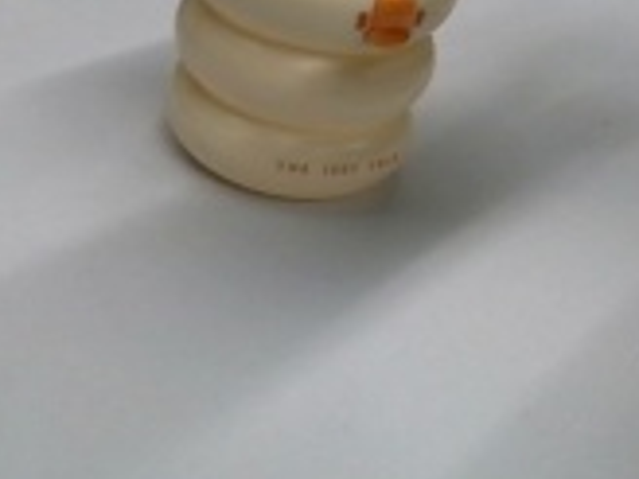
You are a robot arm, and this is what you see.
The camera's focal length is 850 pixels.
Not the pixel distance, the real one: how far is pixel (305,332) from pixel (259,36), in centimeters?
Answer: 10.3 cm
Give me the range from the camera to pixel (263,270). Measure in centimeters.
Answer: 30.4 cm
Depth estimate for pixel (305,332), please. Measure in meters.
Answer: 0.285 m
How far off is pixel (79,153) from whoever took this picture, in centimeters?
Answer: 33.2 cm
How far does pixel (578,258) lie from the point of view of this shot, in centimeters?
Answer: 35.5 cm
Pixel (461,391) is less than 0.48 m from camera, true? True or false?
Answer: true
